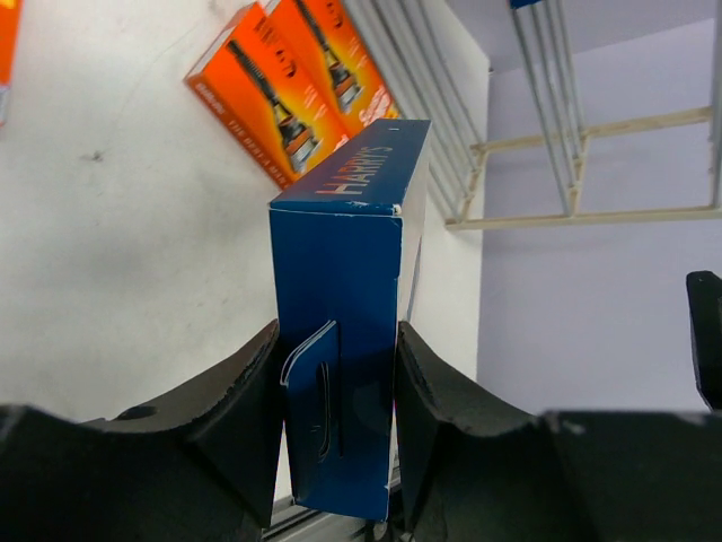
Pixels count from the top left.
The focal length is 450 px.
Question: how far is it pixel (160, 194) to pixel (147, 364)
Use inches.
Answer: roughly 5.0 inches

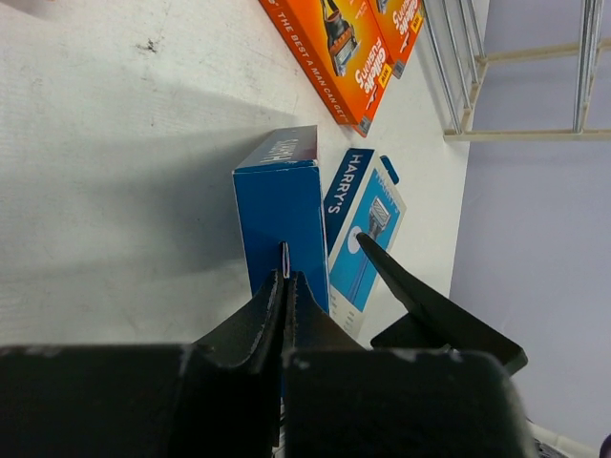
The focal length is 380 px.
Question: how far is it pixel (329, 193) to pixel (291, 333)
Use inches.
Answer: roughly 12.3 inches

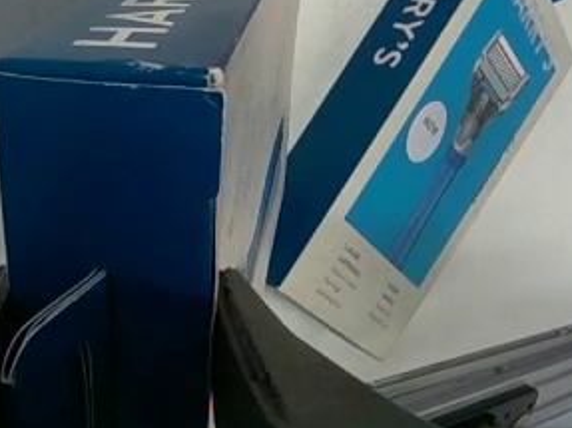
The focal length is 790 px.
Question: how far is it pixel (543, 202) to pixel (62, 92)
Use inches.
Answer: roughly 19.9 inches

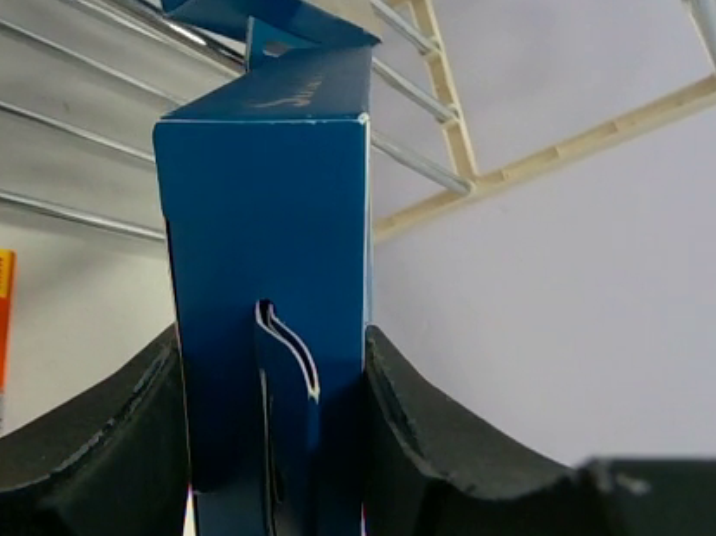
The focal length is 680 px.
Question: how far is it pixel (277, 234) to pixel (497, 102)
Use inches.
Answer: roughly 22.3 inches

